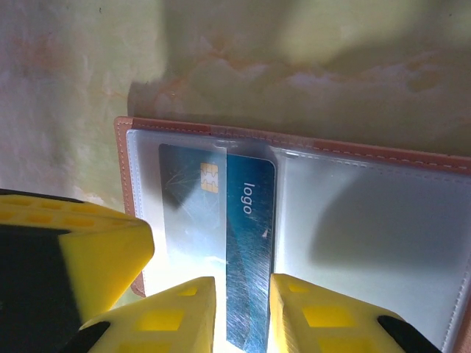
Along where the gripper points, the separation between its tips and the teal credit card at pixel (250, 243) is 2.2 centimetres.
